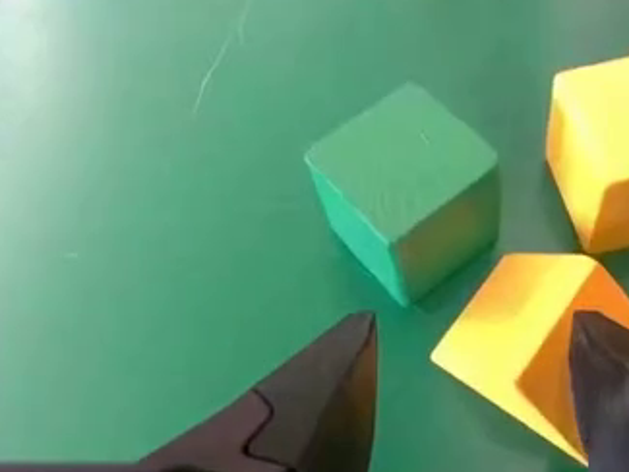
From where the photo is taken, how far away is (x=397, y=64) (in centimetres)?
18.1

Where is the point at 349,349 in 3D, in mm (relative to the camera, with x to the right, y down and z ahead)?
(5, 16, 88)

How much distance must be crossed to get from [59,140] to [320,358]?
14.1 cm

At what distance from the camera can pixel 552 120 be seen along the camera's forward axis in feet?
0.44

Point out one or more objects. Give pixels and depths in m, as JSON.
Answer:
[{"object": "matte yellow wedge", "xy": [535, 345], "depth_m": 0.107}]

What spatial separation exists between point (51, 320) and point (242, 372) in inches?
2.06

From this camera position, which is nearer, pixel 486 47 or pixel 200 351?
pixel 200 351

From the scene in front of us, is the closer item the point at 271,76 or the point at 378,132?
the point at 378,132

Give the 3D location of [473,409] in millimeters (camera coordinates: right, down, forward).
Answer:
(33, 36, 127)

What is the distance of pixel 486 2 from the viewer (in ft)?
0.61

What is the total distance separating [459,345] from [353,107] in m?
0.08

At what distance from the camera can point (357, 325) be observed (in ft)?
0.32

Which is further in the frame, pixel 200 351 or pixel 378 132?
pixel 200 351

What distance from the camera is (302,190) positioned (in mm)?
166

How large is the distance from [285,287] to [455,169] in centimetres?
5.4

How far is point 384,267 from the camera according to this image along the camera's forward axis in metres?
0.13

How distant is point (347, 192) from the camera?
123 mm

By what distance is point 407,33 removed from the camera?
186 millimetres
